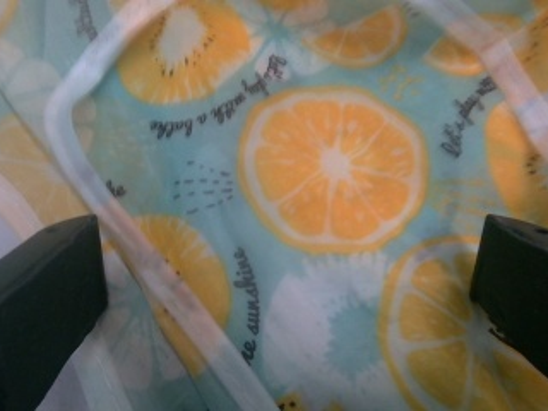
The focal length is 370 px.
What is the distance between the camera and pixel [165, 160]? Answer: 10.2 cm
Depth of pixel [218, 276] from the viewer? Answer: 9.2 cm
Depth to pixel [499, 254], please. Answer: 7.7 cm
Distance of pixel [298, 36] from the lens? Answer: 11.7 cm
How distant is pixel [173, 327] from pixel [298, 36]? Answer: 9.3 cm
quick q: pixel [446, 98] under 5 cm from the cam? Answer: no
How distant is pixel [297, 144] from pixel [446, 98]? Answer: 4.7 cm
What depth would a depth sensor at the camera report for pixel [297, 144]? Answer: 10.1 cm
